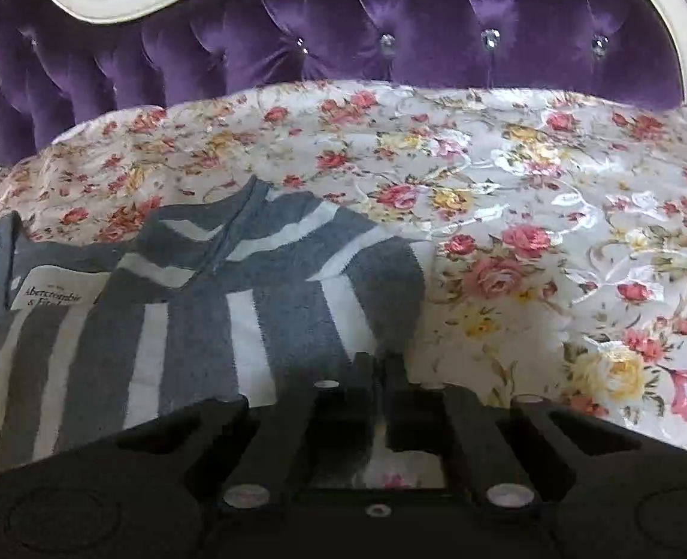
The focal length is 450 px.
Is pixel x=487, y=336 in excess of 10 centimeters from the lens? Write 1 for yes and 0 for no.
Answer: 1
Say how far pixel x=57, y=435 is from pixel x=166, y=521. Use a full sentence.
Answer: In the real scene, pixel x=57, y=435 and pixel x=166, y=521 are separated by 12.9 centimeters, point to point.
Between pixel x=330, y=401 and pixel x=591, y=331, what's closest to the camera? Use a full sentence.
Answer: Out of pixel x=330, y=401 and pixel x=591, y=331, closest to the camera is pixel x=330, y=401.
How far off is pixel x=57, y=435 from whoever took this picture? Use a full sentence.
Answer: Looking through the camera, pixel x=57, y=435 is about 14.0 centimeters away.
i need the depth for pixel x=115, y=197
Use a full sentence.
Answer: The range from the camera to pixel x=115, y=197 is 33.2 centimeters.
Is pixel x=200, y=104 or pixel x=166, y=521 the nearer one? Use a full sentence.
Answer: Comparing pixel x=200, y=104 with pixel x=166, y=521, the nearer to the camera is pixel x=166, y=521.
